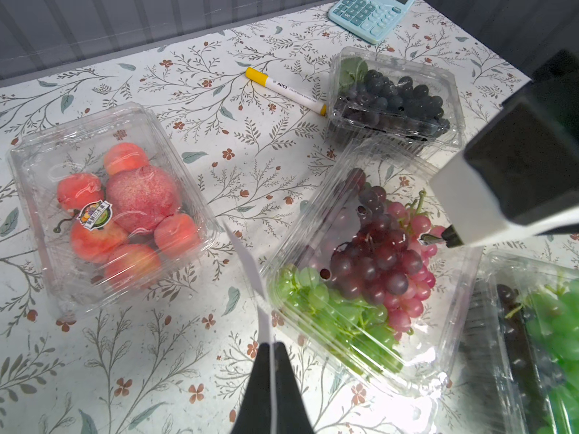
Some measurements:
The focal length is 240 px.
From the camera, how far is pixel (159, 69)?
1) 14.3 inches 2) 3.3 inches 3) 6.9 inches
1
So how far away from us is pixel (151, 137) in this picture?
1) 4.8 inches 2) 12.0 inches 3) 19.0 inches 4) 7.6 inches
2
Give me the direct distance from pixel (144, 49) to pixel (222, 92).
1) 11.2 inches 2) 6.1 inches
2
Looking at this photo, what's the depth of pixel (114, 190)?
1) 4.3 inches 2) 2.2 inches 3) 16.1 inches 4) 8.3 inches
4
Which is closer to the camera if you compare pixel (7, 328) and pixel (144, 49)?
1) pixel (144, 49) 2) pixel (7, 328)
2
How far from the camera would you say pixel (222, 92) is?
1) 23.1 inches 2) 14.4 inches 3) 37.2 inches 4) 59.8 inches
2
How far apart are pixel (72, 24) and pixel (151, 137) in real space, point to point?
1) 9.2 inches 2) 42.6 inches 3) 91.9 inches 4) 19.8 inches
1
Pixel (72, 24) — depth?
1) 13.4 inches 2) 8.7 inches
1
